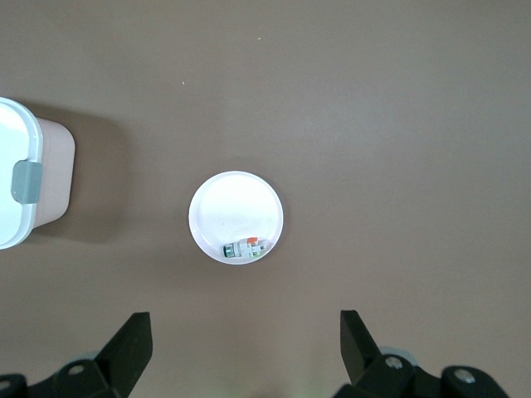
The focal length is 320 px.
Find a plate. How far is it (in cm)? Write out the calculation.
Position in the image: (235, 207)
Opposite edges: (188, 217), (283, 217)
Size in the image = 283 − 188 = 95 px
Real size ≈ 18.5 cm
Distance from the camera = focal length × real size ÷ size in the image = 320 × 18.5 ÷ 95 = 62.3 cm
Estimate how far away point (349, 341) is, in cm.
13.3
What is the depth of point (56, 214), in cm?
59.6
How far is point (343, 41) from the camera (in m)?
0.60
